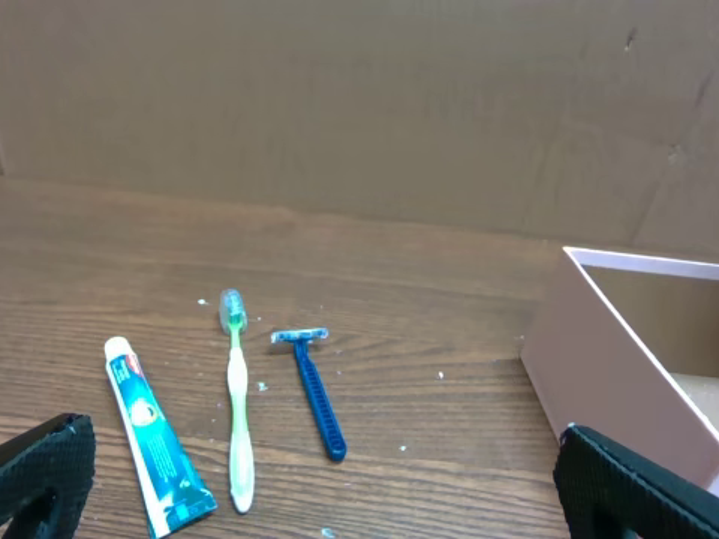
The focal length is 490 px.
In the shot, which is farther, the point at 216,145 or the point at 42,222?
the point at 216,145

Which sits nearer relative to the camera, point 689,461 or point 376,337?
point 689,461

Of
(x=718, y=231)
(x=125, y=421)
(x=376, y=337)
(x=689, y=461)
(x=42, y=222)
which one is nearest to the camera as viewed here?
(x=689, y=461)

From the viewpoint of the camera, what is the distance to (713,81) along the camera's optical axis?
556mm

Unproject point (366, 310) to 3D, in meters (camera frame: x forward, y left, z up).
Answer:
(0.441, -0.005, -0.037)

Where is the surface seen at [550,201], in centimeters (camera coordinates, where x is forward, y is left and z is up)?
(62.4, -23.6, 8.5)

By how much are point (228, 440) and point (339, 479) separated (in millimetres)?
72

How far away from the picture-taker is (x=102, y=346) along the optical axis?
1.141ft

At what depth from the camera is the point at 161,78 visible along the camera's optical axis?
0.536 meters

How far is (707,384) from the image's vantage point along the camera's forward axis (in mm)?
417

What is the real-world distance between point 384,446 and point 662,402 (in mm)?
154

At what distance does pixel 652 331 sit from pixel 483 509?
221 mm

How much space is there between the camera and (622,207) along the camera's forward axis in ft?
2.066

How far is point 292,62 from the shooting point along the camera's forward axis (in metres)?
0.532

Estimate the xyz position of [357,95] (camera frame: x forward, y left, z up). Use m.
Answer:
(0.551, 0.004, 0.197)

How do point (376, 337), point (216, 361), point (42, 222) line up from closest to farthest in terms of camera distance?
1. point (216, 361)
2. point (376, 337)
3. point (42, 222)

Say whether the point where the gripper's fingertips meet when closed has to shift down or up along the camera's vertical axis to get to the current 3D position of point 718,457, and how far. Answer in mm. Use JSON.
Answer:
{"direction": "down", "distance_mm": 43}

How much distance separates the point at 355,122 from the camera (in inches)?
22.34

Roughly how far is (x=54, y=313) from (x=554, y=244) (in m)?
0.556

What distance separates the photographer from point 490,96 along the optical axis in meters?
0.556

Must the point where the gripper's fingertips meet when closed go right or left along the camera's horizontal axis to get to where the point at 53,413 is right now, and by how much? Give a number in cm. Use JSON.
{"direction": "left", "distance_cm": 18.4}

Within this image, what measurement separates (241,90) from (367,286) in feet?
0.888

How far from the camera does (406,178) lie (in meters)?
0.604

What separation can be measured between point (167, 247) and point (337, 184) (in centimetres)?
22.4

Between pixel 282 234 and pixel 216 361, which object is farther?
pixel 282 234

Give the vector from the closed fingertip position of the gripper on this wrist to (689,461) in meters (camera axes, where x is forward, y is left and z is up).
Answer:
(0.128, -0.152, -0.050)

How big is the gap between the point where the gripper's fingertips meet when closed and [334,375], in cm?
27.0
